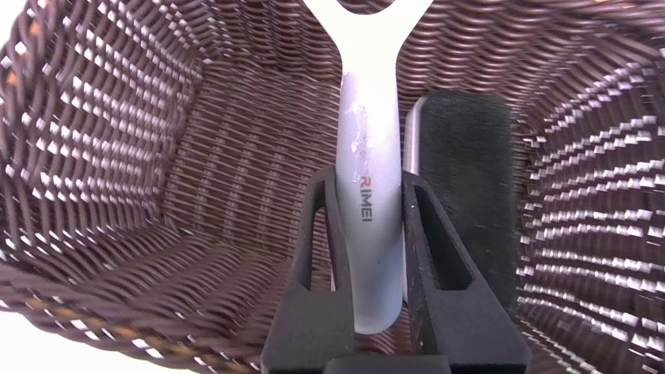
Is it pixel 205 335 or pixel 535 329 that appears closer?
pixel 205 335

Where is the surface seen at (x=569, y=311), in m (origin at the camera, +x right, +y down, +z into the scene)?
(0.127, 0.067, 0.190)

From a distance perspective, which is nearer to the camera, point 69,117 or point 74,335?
point 74,335

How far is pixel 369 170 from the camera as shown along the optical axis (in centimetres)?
14.7

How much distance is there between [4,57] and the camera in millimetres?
163

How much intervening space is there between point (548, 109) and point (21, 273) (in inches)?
11.07

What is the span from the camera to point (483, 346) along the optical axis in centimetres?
9.1

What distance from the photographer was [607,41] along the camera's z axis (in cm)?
17.2

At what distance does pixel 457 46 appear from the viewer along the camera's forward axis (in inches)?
7.95

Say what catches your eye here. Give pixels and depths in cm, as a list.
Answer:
- dark brown wicker basket (120, 155): 21.3 cm

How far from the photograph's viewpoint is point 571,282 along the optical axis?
19.3 centimetres

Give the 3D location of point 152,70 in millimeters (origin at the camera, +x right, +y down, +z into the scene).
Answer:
(-110, -71, 224)

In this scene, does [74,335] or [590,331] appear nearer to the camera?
[74,335]

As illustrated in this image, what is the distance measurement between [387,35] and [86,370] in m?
0.261

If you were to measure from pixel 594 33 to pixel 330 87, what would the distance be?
15.4 cm

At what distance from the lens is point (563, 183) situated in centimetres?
21.4

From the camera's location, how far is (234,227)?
0.237 metres

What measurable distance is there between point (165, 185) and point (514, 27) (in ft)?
0.728
